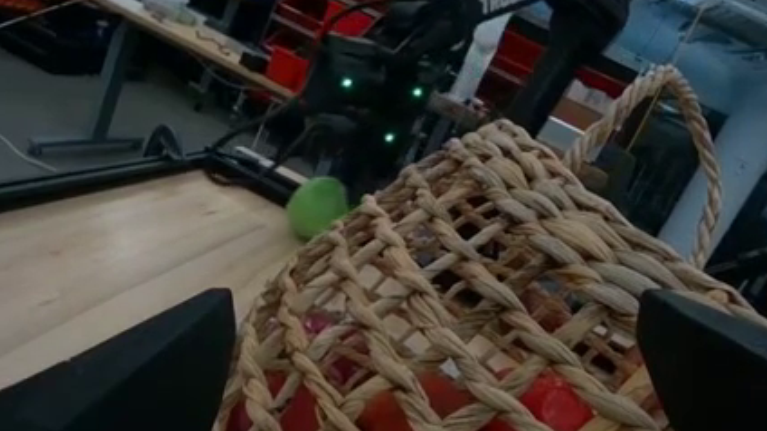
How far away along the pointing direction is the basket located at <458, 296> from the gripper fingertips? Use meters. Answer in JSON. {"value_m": 0.070}
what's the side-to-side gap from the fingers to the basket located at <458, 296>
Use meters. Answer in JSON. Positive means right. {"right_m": 0.010}
